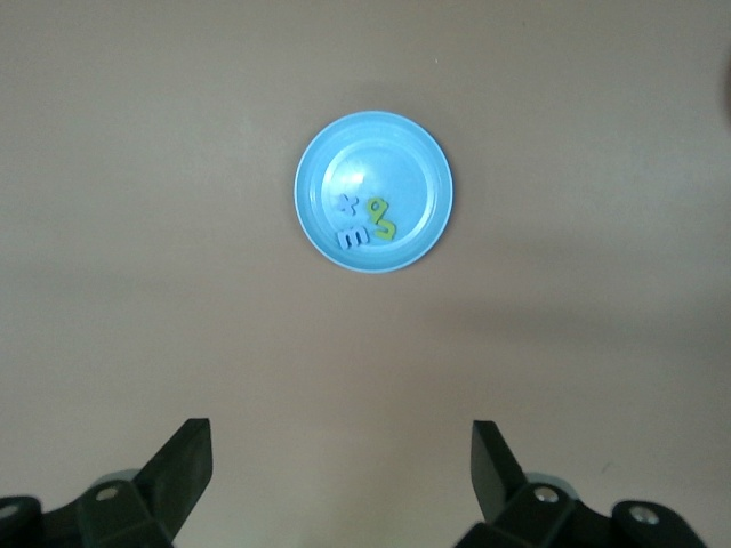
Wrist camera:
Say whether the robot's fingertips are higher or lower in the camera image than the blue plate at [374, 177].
The robot's fingertips are lower in the camera image.

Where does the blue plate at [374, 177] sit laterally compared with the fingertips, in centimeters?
Approximately 1.6 cm right.

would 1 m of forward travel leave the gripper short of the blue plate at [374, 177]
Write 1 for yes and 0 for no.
0

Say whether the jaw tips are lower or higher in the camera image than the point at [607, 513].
In the camera image, the jaw tips appear higher than the point at [607, 513].

